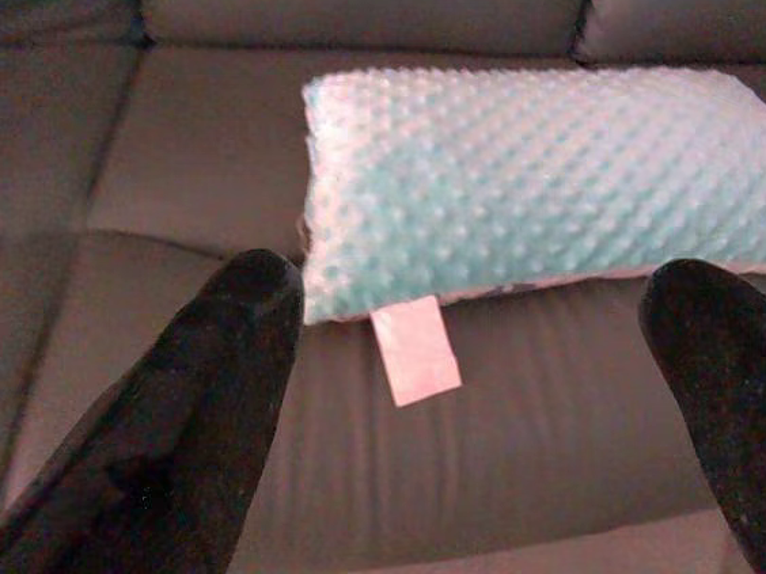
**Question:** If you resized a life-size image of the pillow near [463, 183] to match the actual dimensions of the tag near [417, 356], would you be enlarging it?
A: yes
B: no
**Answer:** B

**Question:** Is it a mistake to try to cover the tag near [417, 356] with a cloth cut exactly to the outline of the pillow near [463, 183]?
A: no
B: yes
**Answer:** A

